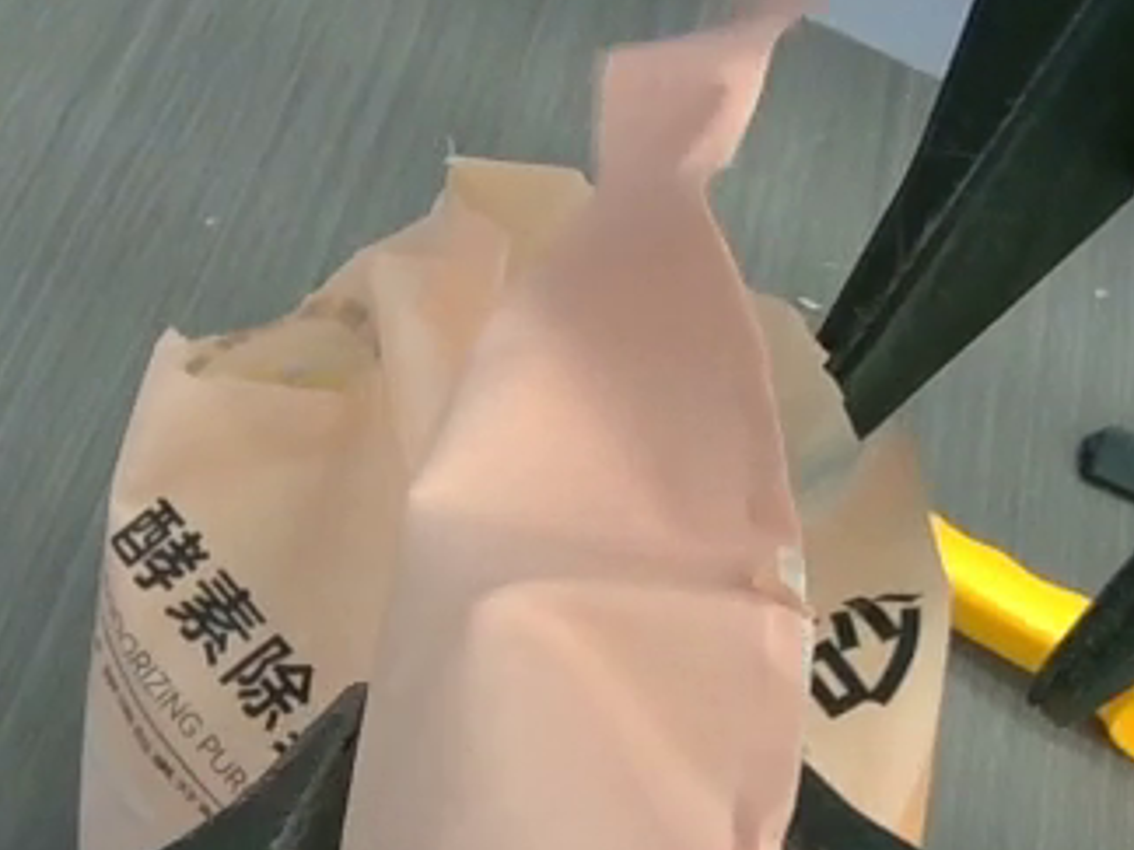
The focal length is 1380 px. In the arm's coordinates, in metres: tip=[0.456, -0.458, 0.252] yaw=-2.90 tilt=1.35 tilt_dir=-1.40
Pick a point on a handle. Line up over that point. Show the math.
Handle: pixel (1009, 606)
Spot straight below the gripper: (549, 721)
Error right in the image ≈ 0.202 m
Error up in the image ≈ 0.123 m
Image right, in the arm's axes = (cos(yaw), sin(yaw)) = (cos(-2.90), sin(-2.90)) = (-0.971, -0.239)
Image up, in the arm's axes = (-sin(yaw), cos(yaw)) = (0.239, -0.971)
Move = error right × image right + error up × image up = 0.202 × (-0.971, -0.239) + 0.123 × (0.239, -0.971) = (-0.167, -0.168) m
New position = tip + move = (0.456, -0.458) + (-0.167, -0.168) = (0.289, -0.626) m
Distance to move = √((-0.167)² + (-0.168)²) = 0.237 m
Lined up before moving (within 0.02 m)? 0.237 ≥ 0.02, so no
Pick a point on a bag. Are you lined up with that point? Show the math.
Bag: pixel (278, 442)
Spot straight below the gripper: (549, 721)
Error right in the image ≈ -0.030 m
Error up in the image ≈ 0.045 m
Image right, in the arm's axes = (cos(yaw), sin(yaw)) = (cos(-2.90), sin(-2.90)) = (-0.971, -0.239)
Image up, in the arm's axes = (-sin(yaw), cos(yaw)) = (0.239, -0.971)
Move = error right × image right + error up × image up = -0.030 × (-0.971, -0.239) + 0.045 × (0.239, -0.971) = (0.040, -0.037) m
New position = tip + move = (0.456, -0.458) + (0.040, -0.037) = (0.496, -0.495) m
Distance to move = √(0.040² + (-0.037)²) = 0.054 m
Lined up (within 0.02 m)? 0.054 ≥ 0.02, so no
